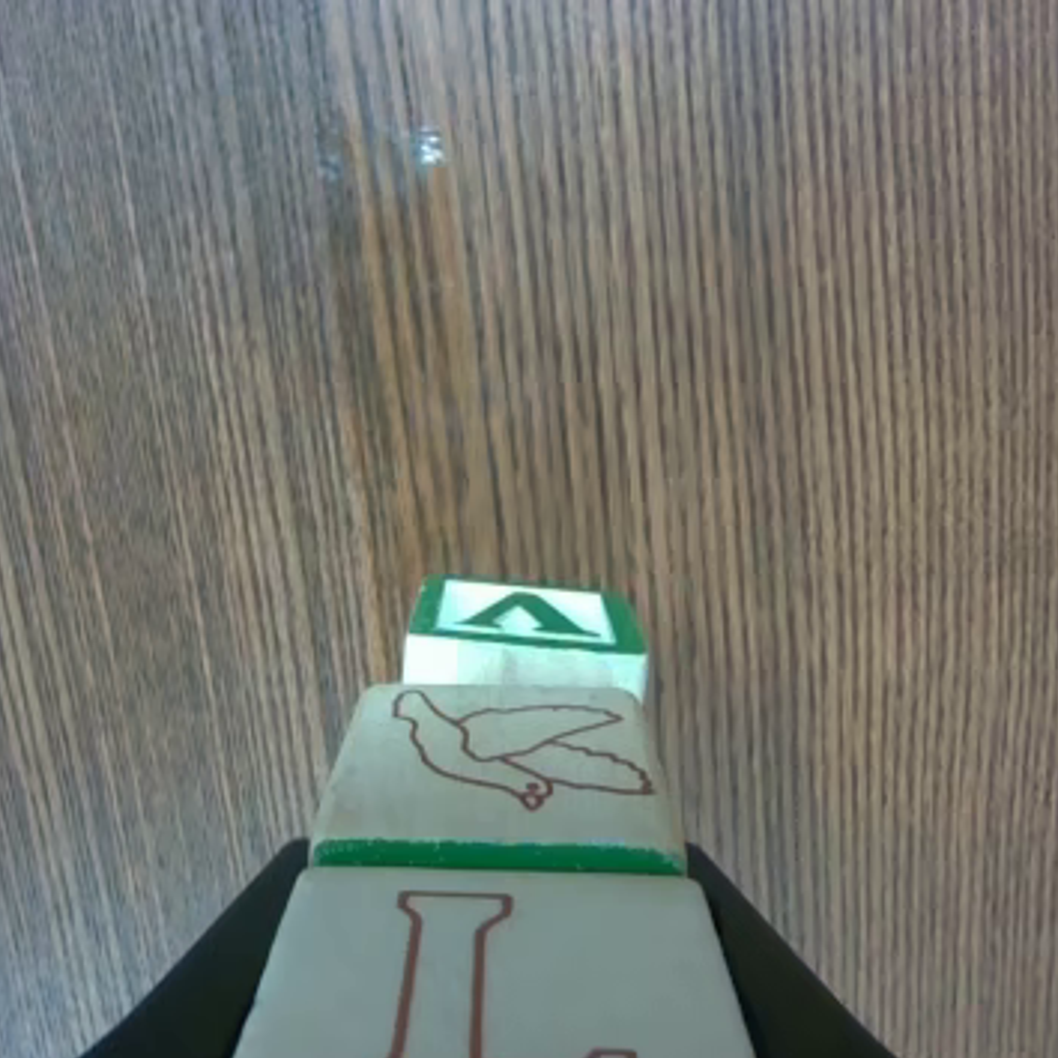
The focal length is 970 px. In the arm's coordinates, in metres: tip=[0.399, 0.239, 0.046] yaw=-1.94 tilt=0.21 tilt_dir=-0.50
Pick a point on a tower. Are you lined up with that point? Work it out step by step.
Tower: at (500, 775)
Spot straight below the gripper: (487, 685)
Error right in the picture ≈ 0.001 m
Error up in the picture ≈ 0.014 m (measured in the arm's xy plane; from this camera angle, the point appears below the landing spot)
Picture right, in the arm's axes = (cos(yaw), sin(yaw)) = (cos(-1.94), sin(-1.94)) = (-0.361, -0.933)
Picture up, in the arm's axes = (-sin(yaw), cos(yaw)) = (0.933, -0.361)
Move = error right · picture right + error up · picture up = 0.001 · (-0.361, -0.933) + 0.014 · (0.933, -0.361) = (0.013, -0.006) m
Goal = tip + move = (0.399, 0.239) + (0.013, -0.006) = (0.412, 0.233) m
Length of the move = √(0.013² + (-0.006)²) = 0.014 m
Lined up (within 0.02 m)? 0.014 < 0.02, so yes
